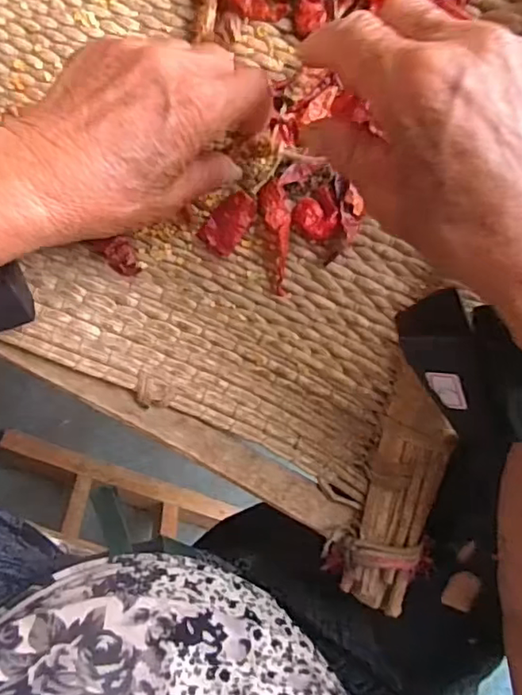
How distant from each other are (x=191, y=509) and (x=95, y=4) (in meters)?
0.563

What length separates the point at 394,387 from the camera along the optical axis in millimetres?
320

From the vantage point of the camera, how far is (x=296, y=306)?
326mm

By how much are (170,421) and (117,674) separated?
0.409 feet

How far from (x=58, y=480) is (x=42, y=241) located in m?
0.493

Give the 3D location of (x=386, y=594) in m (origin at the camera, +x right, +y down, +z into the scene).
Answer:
(0.064, 0.137, 0.326)

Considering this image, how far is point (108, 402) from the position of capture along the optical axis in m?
0.295

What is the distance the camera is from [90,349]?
0.937 feet

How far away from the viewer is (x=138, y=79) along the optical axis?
0.217 meters

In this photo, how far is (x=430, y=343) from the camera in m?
0.246

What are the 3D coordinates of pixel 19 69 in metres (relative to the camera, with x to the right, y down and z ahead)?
(-0.130, -0.146, 0.275)

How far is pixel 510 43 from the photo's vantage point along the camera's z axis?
0.647ft

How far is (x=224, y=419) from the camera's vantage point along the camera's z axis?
0.310 meters

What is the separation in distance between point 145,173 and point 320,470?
0.622 ft

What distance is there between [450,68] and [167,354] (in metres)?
0.185

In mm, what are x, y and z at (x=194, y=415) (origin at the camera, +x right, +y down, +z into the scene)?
(-41, 37, 305)

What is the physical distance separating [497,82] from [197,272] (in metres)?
0.168

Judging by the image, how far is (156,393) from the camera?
0.297 m
